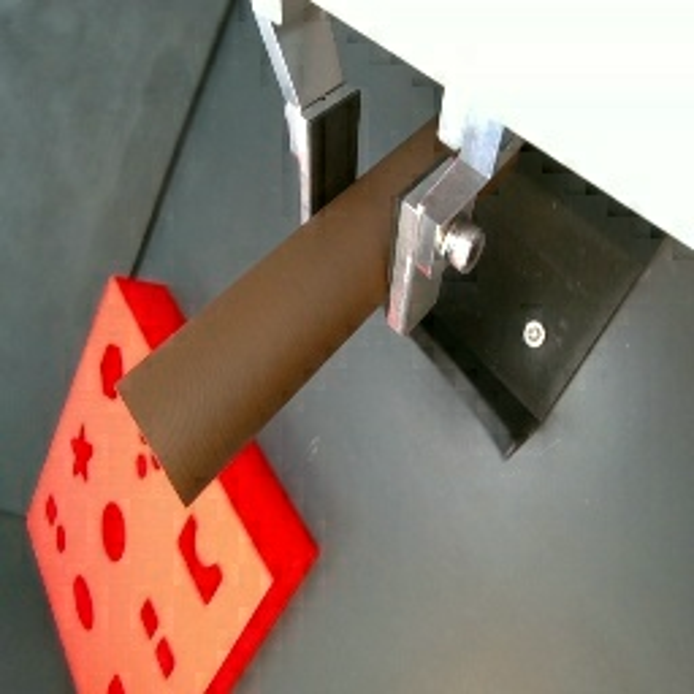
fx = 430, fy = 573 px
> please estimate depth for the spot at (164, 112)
35.8cm.
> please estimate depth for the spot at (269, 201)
31.9cm.
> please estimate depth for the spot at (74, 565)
36.5cm.
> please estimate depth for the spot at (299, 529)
28.9cm.
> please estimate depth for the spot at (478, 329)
22.7cm.
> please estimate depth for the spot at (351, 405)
27.7cm.
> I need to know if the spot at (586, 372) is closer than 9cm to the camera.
No.
